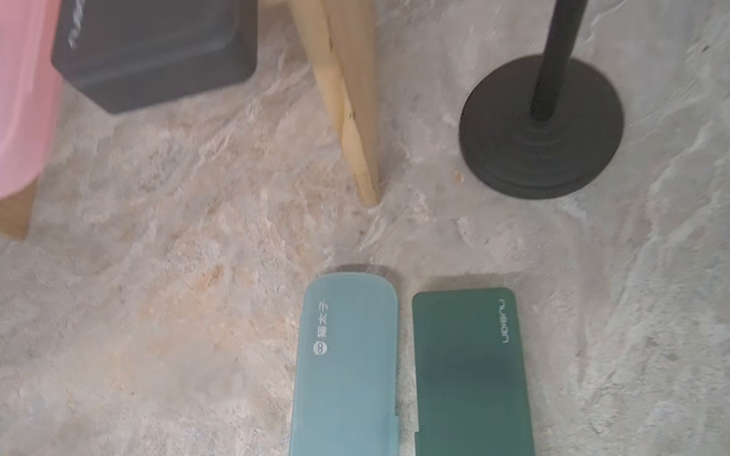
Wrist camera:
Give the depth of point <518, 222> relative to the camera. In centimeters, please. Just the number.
34.2
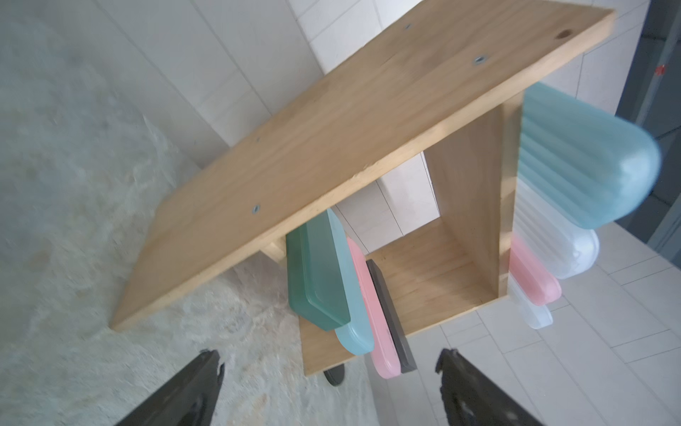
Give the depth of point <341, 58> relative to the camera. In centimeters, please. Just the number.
44.7
